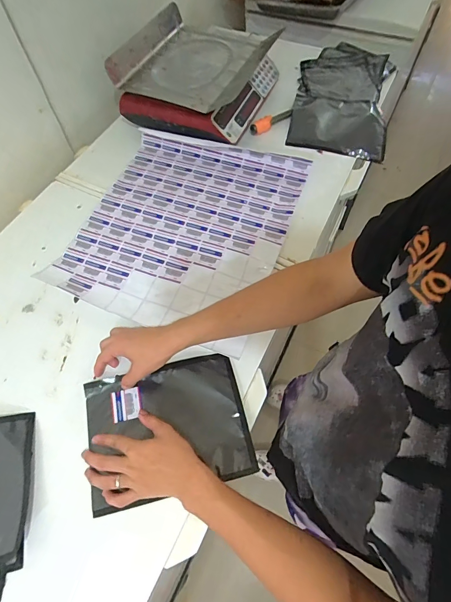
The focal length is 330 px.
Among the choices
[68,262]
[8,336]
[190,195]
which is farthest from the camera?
[190,195]

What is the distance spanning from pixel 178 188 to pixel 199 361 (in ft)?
1.395

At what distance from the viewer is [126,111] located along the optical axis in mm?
855

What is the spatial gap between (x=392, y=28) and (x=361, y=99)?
1.215ft

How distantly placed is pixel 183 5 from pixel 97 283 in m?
1.167

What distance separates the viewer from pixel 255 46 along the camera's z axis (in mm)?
850

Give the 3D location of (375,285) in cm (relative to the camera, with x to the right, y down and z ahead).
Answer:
(17.9, -1.8, 40.0)

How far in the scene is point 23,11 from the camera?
0.701 metres

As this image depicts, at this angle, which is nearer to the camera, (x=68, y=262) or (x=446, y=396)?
(x=446, y=396)

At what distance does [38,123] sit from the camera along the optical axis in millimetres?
792

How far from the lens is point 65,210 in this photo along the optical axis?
777 millimetres

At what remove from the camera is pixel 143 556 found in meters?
0.485

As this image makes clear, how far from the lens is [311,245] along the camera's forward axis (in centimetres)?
72.9

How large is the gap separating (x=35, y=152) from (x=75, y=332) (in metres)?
0.497

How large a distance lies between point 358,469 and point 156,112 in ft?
2.788

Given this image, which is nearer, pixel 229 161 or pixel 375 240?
pixel 375 240

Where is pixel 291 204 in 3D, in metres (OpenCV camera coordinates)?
(0.148, -0.217, 0.751)

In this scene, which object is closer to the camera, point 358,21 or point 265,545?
point 265,545

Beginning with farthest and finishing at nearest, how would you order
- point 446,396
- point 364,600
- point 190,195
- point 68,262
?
point 190,195 → point 68,262 → point 364,600 → point 446,396

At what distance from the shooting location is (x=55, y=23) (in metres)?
0.757

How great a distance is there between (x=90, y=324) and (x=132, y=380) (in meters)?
0.153

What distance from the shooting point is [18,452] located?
20.40 inches

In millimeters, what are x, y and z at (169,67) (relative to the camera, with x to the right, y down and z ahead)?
(-144, -597, 853)
